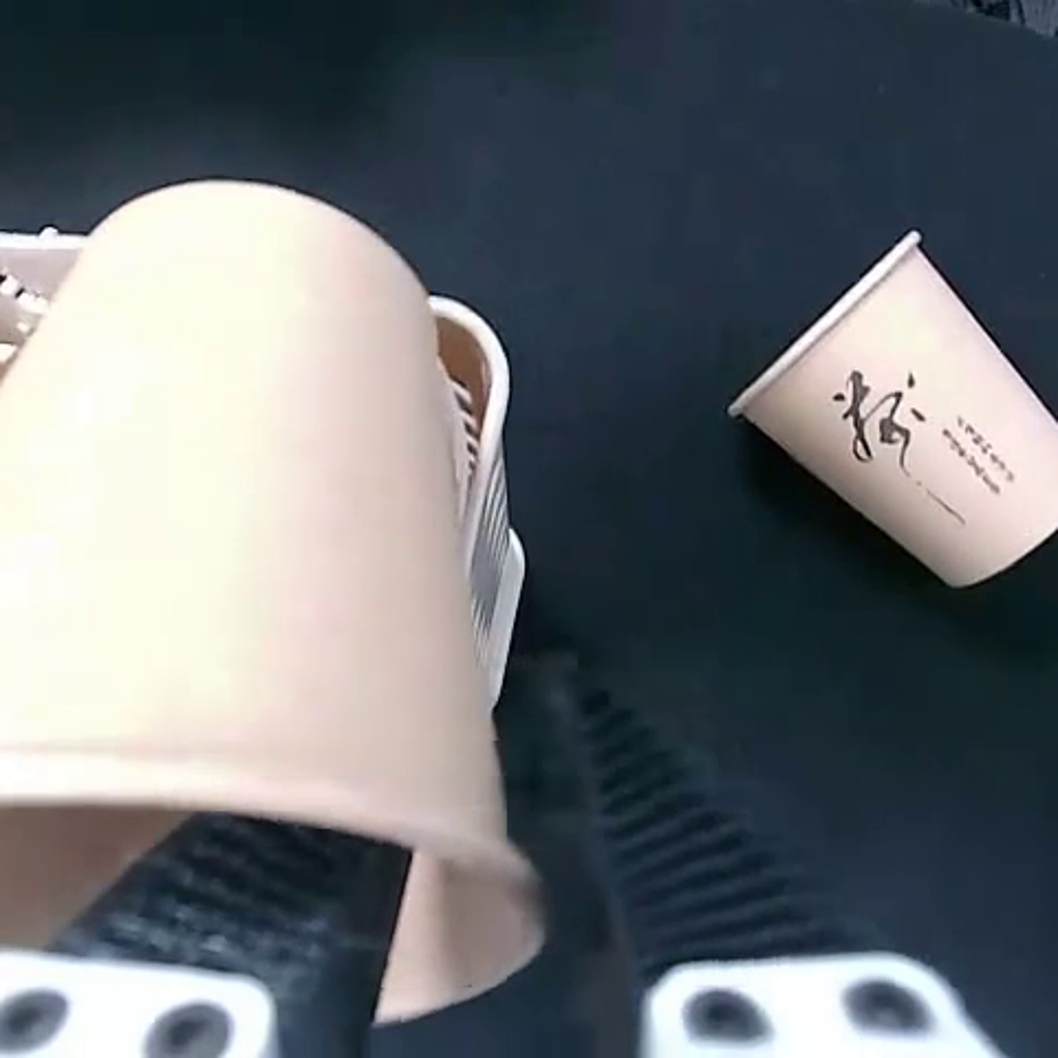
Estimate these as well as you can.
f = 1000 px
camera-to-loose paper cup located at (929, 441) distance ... 261 mm
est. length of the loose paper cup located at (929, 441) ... 83 mm
